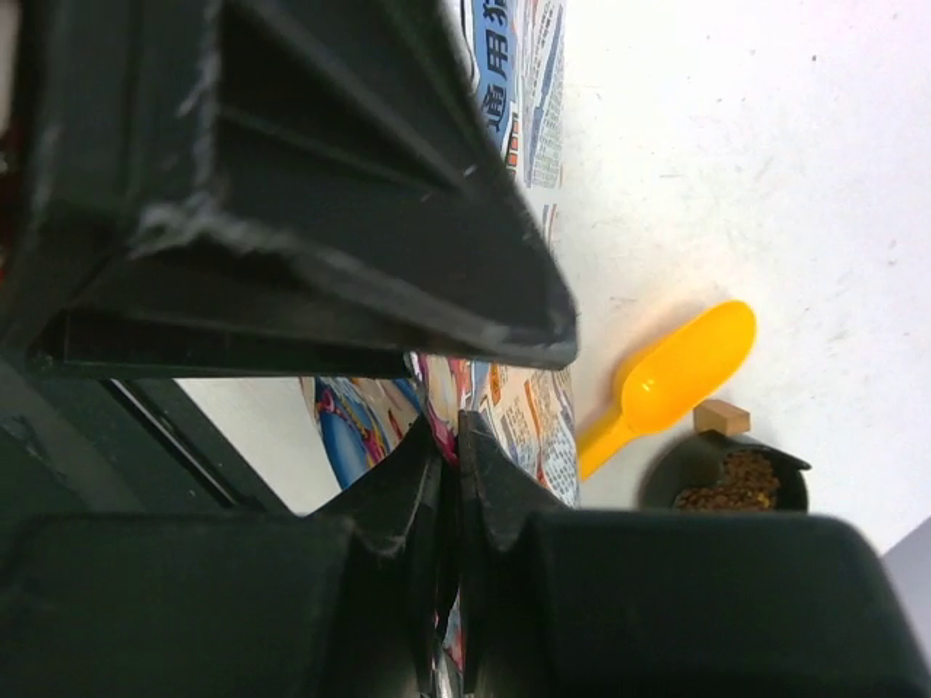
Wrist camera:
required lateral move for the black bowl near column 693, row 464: right
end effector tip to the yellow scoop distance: 316 mm
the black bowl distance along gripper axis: 132 mm
